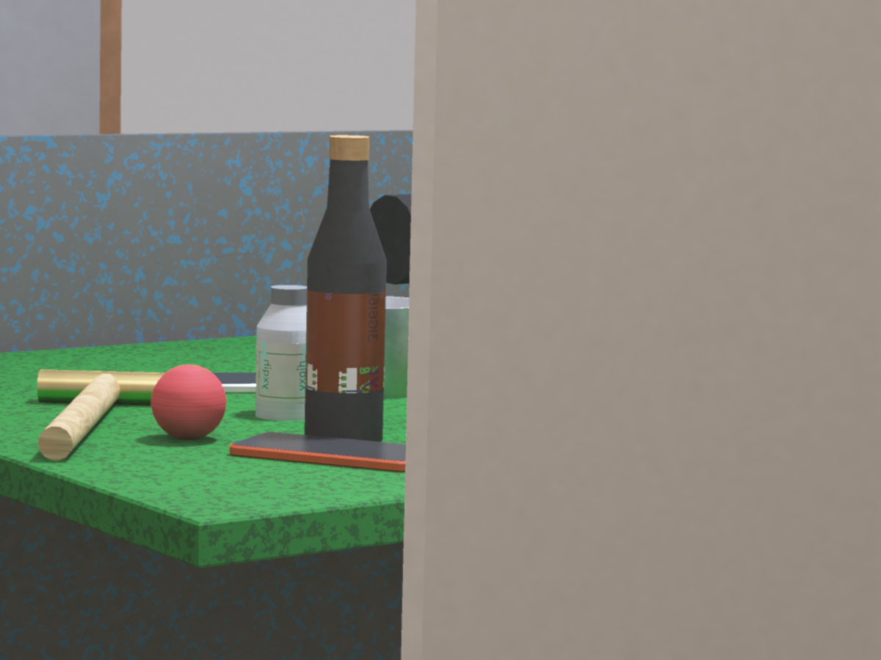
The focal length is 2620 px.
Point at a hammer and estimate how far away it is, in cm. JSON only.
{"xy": [87, 403], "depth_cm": 198.9}
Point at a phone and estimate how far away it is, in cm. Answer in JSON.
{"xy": [323, 451], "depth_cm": 189.7}
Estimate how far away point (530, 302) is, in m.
1.48
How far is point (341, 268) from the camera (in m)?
1.95
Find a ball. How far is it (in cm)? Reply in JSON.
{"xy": [189, 402], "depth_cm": 194.9}
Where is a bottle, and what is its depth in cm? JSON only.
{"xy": [346, 306], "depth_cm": 195.7}
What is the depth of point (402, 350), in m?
2.20
